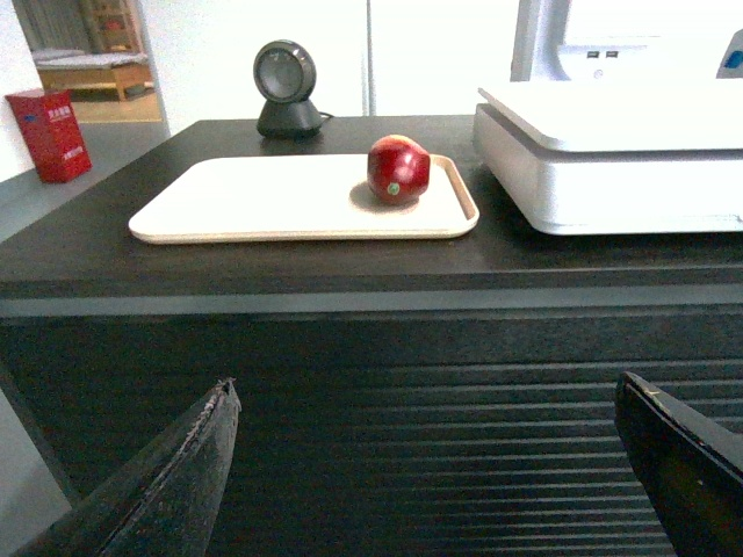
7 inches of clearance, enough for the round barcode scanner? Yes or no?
Yes.
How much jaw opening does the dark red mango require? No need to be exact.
Roughly 2 inches.
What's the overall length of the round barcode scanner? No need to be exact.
Roughly 5 inches.
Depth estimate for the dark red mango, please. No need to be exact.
Roughly 17 inches.
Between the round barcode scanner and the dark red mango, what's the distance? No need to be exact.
Roughly 14 inches.
